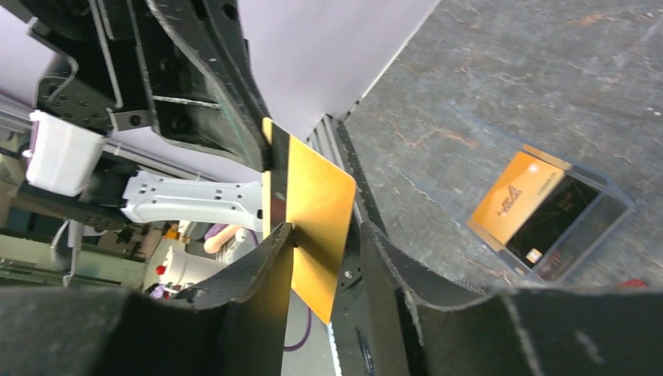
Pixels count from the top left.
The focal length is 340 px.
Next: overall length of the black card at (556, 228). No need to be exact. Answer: About 8 cm.
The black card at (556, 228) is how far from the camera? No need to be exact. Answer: Around 29 cm.
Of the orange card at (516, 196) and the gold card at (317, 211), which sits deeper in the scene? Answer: The orange card is the more distant one.
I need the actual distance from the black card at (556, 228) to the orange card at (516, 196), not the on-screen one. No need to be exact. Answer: That's roughly 5 cm.
